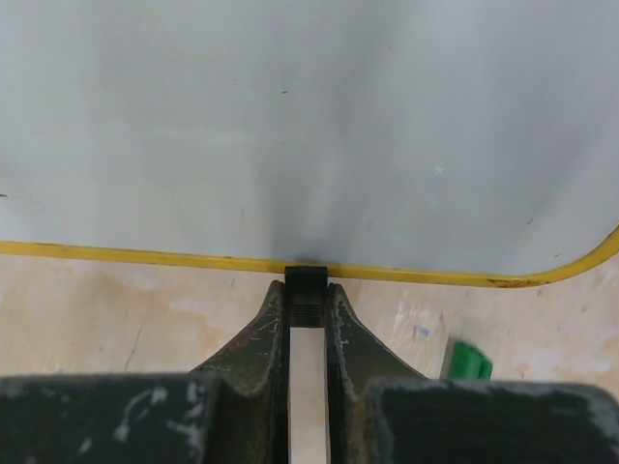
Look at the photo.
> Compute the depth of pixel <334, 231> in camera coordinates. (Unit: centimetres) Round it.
About 13 centimetres
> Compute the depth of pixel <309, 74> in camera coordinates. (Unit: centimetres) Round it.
About 10 centimetres
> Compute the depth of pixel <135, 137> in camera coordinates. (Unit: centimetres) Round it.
About 11 centimetres
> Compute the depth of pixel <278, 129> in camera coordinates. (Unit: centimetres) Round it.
About 11 centimetres
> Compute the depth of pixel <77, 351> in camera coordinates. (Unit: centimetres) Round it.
About 16 centimetres
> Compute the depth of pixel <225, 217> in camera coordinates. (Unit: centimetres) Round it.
About 13 centimetres
